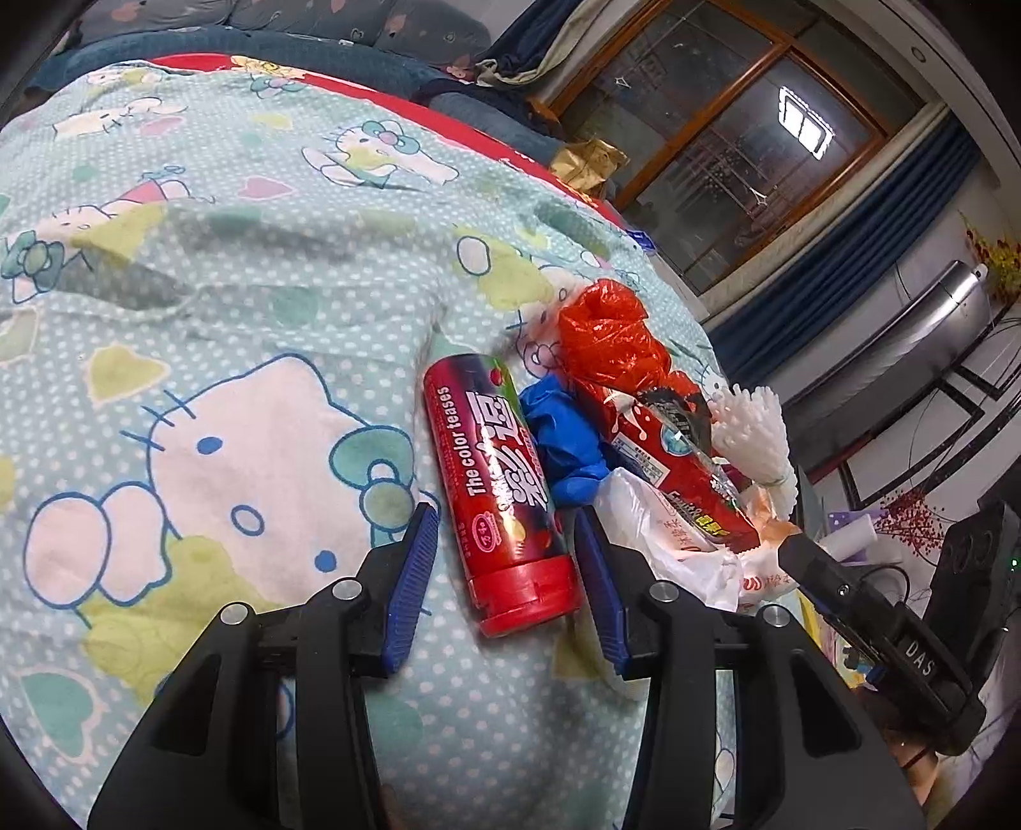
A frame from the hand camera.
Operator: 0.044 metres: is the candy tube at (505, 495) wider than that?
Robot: No
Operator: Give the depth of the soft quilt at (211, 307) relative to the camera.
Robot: Approx. 0.104 metres
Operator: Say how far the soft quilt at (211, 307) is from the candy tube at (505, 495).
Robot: Approx. 0.120 metres
